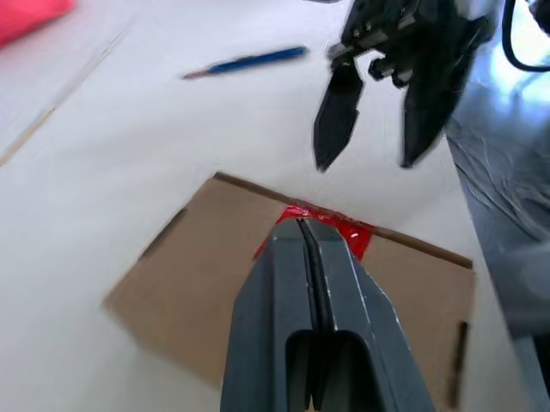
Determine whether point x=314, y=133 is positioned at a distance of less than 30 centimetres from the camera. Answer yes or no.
yes
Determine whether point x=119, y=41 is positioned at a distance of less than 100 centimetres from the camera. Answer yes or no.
yes
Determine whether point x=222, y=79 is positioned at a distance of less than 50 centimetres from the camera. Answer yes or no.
yes
